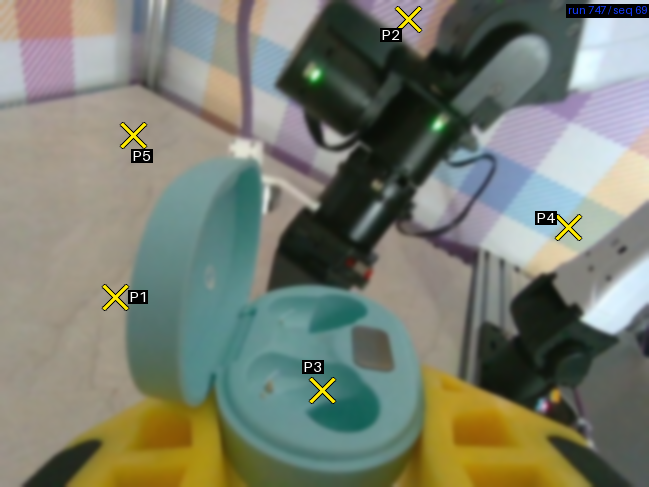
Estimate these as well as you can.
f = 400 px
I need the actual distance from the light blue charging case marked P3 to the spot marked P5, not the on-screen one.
About 64.8 cm.
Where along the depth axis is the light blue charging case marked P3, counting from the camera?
Roughly 7.5 cm.
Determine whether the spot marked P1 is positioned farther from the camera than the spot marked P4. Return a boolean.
false
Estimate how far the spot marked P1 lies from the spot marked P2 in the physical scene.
Estimated: 56.9 cm.
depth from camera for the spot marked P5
Approximately 61.9 cm.
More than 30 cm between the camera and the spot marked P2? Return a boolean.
true
